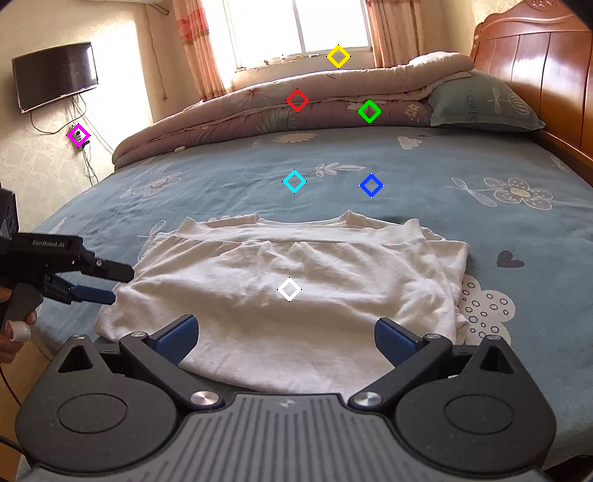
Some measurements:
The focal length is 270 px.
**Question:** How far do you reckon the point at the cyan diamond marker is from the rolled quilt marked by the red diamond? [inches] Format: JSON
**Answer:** {"estimate_in": 23.5}

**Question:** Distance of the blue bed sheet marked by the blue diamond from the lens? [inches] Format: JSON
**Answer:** {"estimate_in": 19.3}

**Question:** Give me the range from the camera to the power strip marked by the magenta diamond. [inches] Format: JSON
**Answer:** {"estimate_in": 56.7}

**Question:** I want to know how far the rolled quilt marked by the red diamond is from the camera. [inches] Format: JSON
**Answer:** {"estimate_in": 38.0}

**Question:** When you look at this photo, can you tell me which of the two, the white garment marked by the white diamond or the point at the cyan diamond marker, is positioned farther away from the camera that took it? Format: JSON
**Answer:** {"estimate": "point at the cyan diamond marker"}

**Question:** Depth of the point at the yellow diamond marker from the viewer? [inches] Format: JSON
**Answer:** {"estimate_in": 79.2}

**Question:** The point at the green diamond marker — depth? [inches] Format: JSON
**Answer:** {"estimate_in": 35.0}

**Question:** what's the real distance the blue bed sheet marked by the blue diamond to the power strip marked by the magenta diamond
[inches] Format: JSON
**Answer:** {"estimate_in": 81.0}

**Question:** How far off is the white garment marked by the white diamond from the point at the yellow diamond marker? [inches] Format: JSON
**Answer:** {"estimate_in": 101.0}

